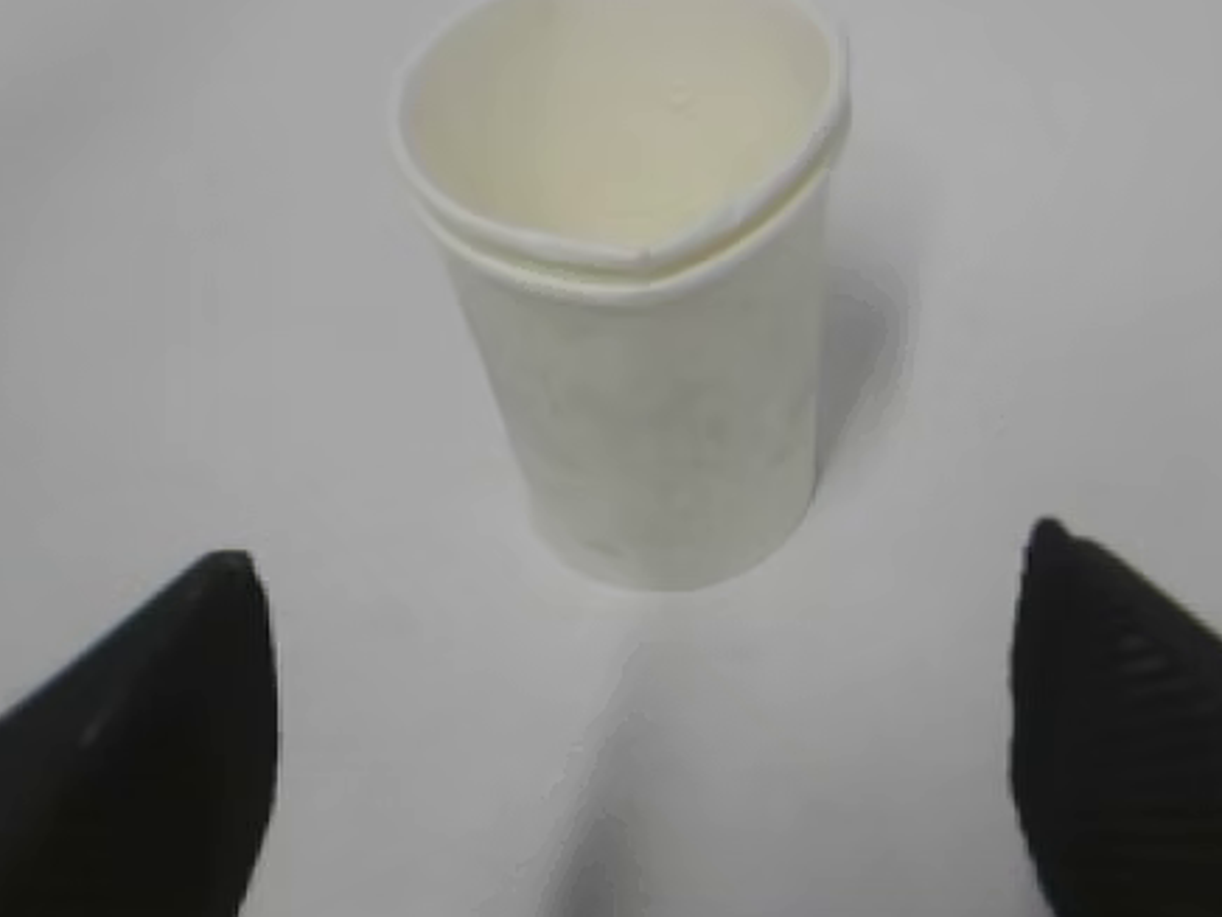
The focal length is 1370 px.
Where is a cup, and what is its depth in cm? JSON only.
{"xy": [623, 130], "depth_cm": 24.1}
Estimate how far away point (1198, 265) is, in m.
0.288
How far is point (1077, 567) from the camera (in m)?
0.108
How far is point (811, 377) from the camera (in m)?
0.229
